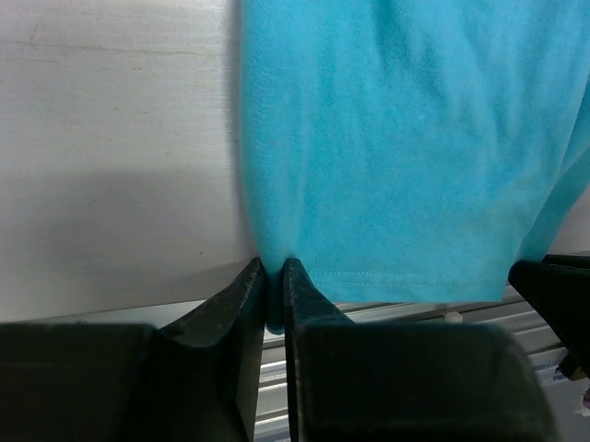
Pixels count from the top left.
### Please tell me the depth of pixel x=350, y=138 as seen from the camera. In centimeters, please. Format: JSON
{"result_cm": 12.9}

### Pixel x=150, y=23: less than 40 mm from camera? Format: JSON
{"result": false}

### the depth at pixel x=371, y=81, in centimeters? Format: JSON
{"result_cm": 12.1}

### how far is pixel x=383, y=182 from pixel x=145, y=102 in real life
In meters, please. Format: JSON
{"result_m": 0.088}

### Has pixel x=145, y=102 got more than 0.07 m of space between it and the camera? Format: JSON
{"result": true}

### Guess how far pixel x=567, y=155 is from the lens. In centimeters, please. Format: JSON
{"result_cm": 15.6}

